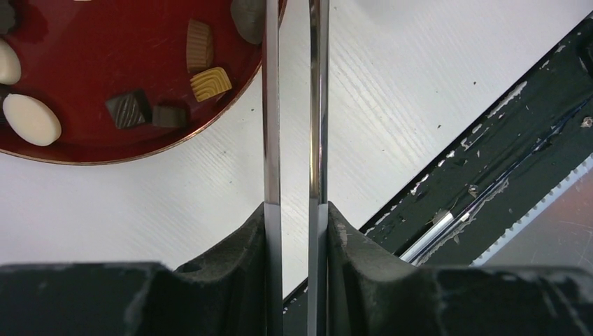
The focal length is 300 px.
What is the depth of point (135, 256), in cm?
27.3
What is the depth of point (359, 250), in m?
0.09
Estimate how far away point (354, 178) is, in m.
0.28
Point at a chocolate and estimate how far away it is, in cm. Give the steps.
Position in the image: (129, 106)
Edge pixels: (124, 94), (134, 126)
Apparent span = √((134 − 124)² + (126 − 94)²) = 34 px
True span ≈ 2.4 cm
Depth = focal length × true span / apparent span = 300 × 2.4 / 34 = 21.2 cm
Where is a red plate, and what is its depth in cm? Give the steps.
Position in the image: (99, 48)
Edge pixels: (19, 81), (250, 81)
Apparent span = 250 − 19 = 231 px
True span ≈ 17.3 cm
Depth = focal length × true span / apparent span = 300 × 17.3 / 231 = 22.5 cm
